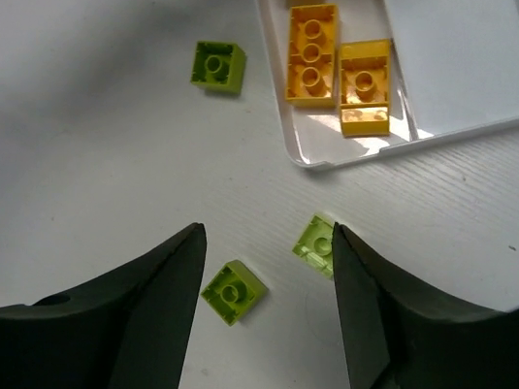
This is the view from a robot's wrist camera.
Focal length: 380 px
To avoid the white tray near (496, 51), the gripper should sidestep left.
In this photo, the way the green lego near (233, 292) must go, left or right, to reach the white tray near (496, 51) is right.
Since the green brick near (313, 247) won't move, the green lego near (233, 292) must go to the right in the image to meet it.
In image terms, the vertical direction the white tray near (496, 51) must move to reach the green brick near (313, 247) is down.
